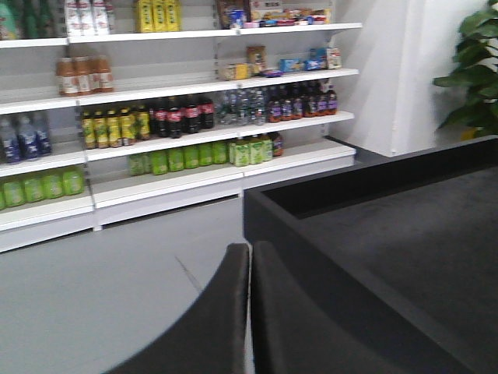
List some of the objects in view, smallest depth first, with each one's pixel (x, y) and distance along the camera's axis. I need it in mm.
white shelf: [43, 42], 1894 mm
clear water bottle: [26, 134], 2001 mm
white shelf: [26, 214], 2046 mm
green beverage can: [12, 189], 2086 mm
clear water bottle: [40, 121], 2108 mm
green beverage can: [32, 184], 2121 mm
white shelf: [68, 153], 2148 mm
green beverage can: [52, 184], 2169 mm
green beverage can: [72, 178], 2208 mm
dark soda bottle: [173, 111], 2303 mm
white shelf: [115, 188], 2314 mm
green plant: [476, 54], 2376 mm
green beverage can: [158, 159], 2451 mm
green beverage can: [135, 163], 2475 mm
white shelf: [334, 26], 2486 mm
green beverage can: [175, 155], 2495 mm
green beverage can: [191, 152], 2531 mm
green beverage can: [205, 149], 2567 mm
green beverage can: [219, 148], 2604 mm

